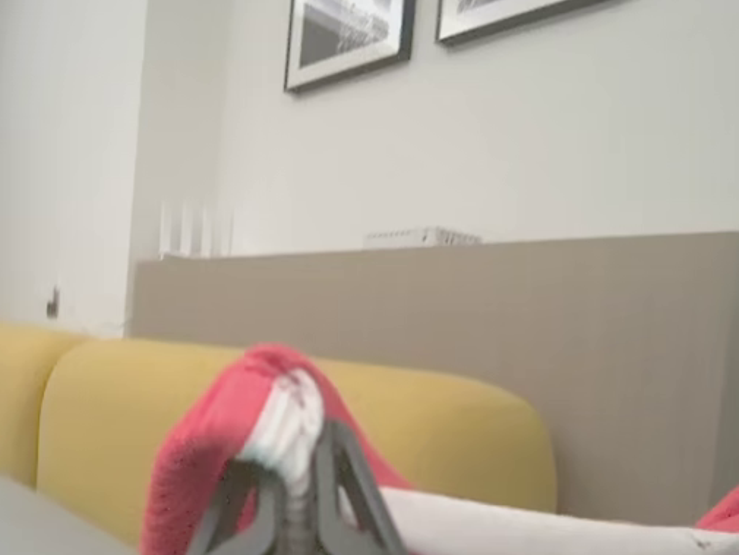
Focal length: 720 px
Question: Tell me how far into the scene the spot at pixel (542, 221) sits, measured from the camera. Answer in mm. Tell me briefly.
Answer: From the viewpoint of this photo, the spot at pixel (542, 221) is 1421 millimeters away.

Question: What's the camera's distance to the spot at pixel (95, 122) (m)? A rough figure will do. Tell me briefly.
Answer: From the lens, the spot at pixel (95, 122) is about 2.20 meters away.

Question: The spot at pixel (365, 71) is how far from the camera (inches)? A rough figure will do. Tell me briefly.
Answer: The z-distance from the camera to the spot at pixel (365, 71) is 71 inches.

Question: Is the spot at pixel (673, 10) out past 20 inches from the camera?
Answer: yes

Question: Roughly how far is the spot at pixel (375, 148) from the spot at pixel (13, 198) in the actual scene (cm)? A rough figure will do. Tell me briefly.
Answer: From the spot at pixel (375, 148) to the spot at pixel (13, 198) it is 164 centimeters.

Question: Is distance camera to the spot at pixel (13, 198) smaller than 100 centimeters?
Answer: no

